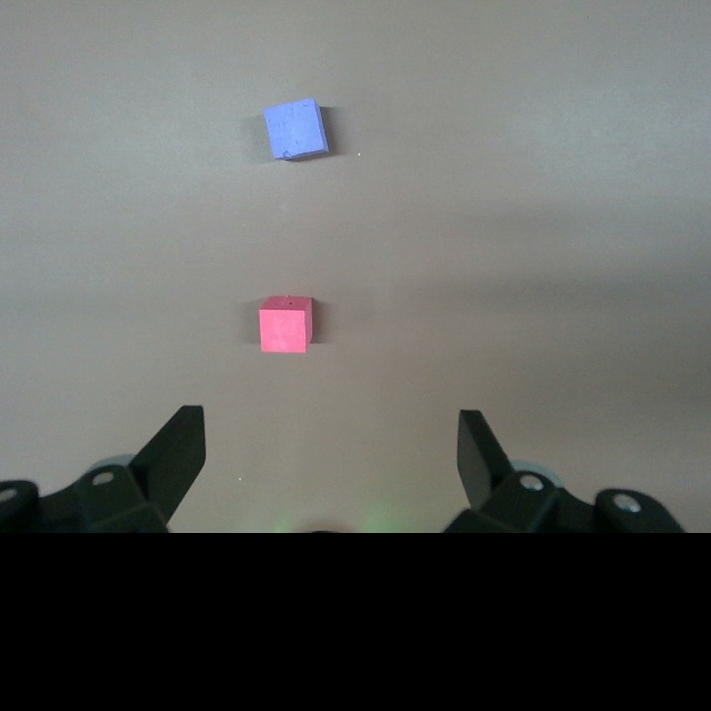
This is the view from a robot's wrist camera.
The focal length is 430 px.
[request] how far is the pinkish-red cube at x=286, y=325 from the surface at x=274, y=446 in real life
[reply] About 230 mm.
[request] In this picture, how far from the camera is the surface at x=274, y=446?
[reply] About 664 mm.
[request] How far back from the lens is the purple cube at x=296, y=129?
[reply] About 505 mm.
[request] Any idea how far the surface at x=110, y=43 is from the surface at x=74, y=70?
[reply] About 60 mm.
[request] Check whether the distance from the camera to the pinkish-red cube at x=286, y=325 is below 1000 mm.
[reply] Yes.
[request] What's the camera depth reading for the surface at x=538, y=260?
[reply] About 587 mm.
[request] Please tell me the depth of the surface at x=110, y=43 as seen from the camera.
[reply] About 544 mm.
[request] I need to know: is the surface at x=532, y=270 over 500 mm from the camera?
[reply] Yes.
